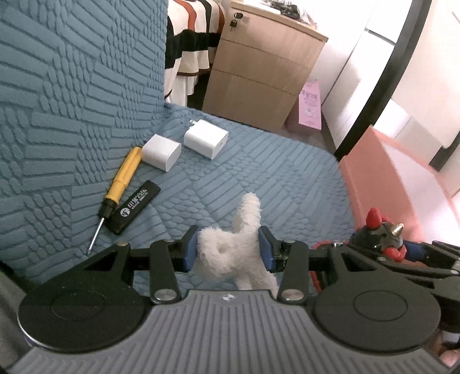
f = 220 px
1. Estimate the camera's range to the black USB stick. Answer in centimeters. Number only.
24.0
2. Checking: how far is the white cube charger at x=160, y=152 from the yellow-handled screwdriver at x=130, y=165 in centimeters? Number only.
4.6
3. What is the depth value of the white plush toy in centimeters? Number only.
13.8
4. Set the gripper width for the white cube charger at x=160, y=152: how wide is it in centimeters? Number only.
5.2
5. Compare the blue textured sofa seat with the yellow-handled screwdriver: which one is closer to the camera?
blue textured sofa seat
